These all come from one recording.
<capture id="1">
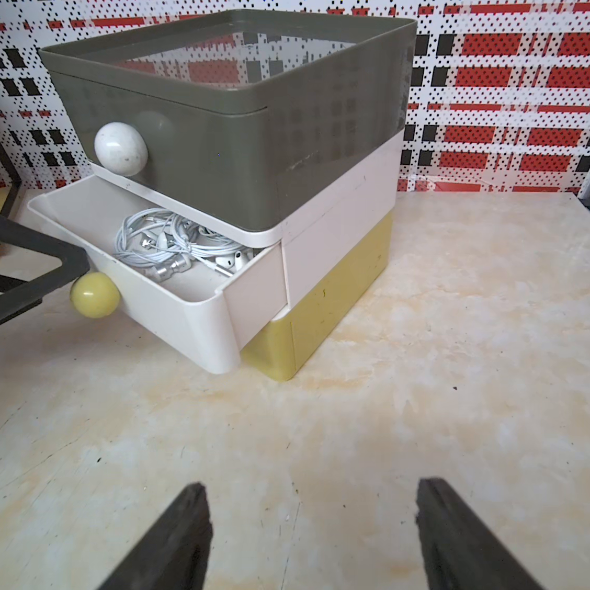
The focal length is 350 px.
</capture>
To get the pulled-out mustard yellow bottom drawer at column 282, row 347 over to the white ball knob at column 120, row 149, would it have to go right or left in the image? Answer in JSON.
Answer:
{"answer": "left"}
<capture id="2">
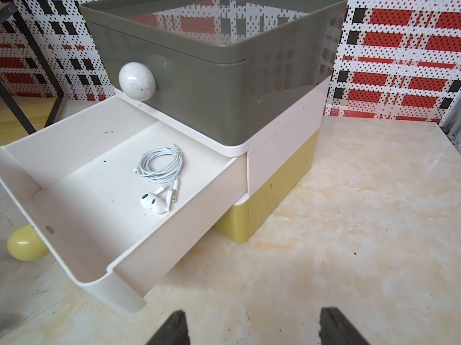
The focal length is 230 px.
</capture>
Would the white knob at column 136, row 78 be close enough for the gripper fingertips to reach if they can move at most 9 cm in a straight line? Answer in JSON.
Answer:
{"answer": false}
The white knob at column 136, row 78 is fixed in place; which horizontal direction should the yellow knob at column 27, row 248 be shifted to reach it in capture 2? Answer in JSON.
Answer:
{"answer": "right"}
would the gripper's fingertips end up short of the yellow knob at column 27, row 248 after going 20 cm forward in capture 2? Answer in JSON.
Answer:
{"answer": false}
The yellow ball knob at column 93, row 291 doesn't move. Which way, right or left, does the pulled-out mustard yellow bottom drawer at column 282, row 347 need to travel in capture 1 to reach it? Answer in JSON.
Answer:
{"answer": "left"}
